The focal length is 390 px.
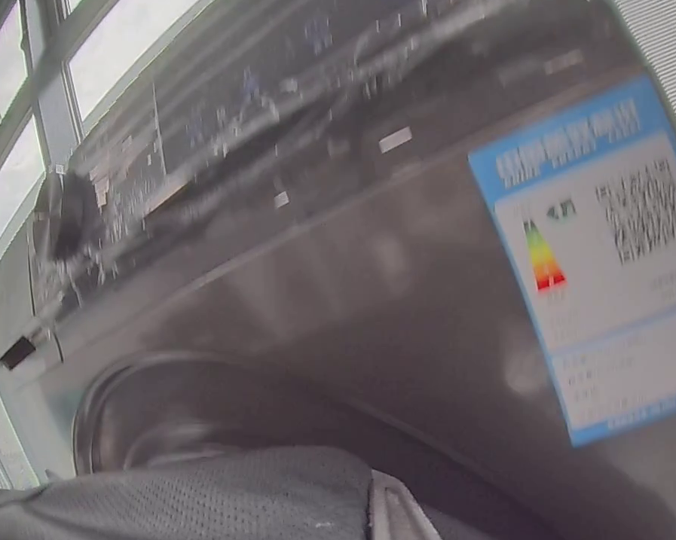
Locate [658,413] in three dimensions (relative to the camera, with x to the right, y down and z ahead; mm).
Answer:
(112, 51, 107)

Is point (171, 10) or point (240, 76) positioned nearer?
point (240, 76)

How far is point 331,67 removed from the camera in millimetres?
128

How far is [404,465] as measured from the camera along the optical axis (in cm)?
15.0

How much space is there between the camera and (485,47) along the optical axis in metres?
0.11

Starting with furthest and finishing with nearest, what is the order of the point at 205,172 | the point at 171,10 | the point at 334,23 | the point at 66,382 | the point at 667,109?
the point at 171,10
the point at 66,382
the point at 205,172
the point at 334,23
the point at 667,109

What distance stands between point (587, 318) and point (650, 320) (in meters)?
0.02

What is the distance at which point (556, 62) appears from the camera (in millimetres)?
105

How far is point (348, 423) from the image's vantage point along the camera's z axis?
0.528ft

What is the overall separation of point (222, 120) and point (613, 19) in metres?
0.15

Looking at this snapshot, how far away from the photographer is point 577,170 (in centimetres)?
10.9

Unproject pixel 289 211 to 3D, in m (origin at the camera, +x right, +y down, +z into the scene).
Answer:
(-0.019, -0.023, 0.151)

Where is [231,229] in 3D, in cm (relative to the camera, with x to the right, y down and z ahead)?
(-4.5, -1.7, 16.4)

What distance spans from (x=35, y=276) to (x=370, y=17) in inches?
11.26

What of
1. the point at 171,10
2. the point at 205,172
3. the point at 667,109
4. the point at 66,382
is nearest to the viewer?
the point at 667,109

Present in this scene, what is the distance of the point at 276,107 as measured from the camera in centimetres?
13.9

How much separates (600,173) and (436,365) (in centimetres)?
8.6

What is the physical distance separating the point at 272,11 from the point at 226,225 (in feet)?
0.30

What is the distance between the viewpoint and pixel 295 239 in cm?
15.3

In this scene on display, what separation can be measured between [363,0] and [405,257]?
9.2 cm

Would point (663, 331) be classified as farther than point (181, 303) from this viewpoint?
No

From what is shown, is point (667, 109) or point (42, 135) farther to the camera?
point (42, 135)

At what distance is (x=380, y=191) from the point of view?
0.14m
